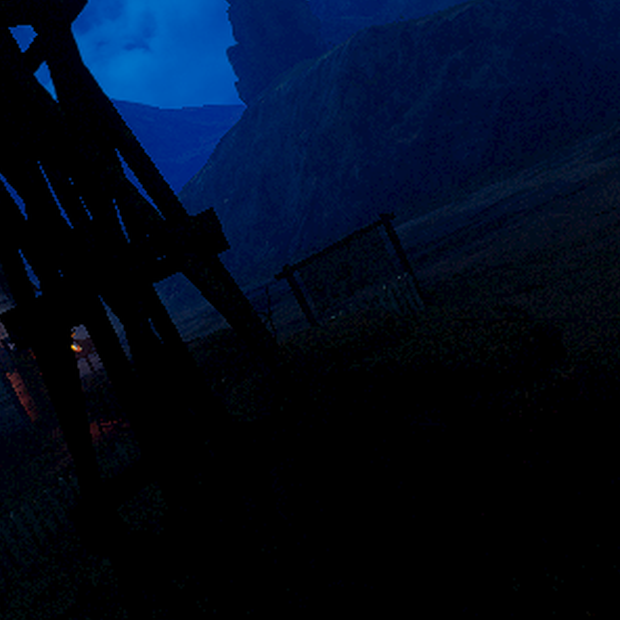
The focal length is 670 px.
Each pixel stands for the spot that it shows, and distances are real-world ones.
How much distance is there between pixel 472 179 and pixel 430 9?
50840mm

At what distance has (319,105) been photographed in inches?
2126

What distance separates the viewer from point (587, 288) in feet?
40.3

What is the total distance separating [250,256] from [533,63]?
24.9 metres

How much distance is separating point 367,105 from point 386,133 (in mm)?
4460

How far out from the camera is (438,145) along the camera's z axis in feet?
134

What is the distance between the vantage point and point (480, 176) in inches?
1468

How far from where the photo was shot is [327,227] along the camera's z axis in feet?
145

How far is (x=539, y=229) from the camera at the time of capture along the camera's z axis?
61.4 feet

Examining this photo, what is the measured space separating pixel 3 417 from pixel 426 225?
64.1 ft

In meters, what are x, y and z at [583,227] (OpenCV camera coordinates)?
(6.43, -1.99, 16.56)

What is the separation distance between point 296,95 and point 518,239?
1734 inches

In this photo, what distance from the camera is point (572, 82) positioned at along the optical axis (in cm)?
3793

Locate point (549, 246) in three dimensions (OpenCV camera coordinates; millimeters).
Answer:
(5581, -1528, 16343)

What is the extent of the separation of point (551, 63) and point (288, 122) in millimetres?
25044

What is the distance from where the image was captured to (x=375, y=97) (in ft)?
153

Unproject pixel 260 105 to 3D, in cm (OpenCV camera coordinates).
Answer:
(-478, -1937, 6280)

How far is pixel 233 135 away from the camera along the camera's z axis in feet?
227

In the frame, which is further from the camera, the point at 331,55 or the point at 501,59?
the point at 331,55
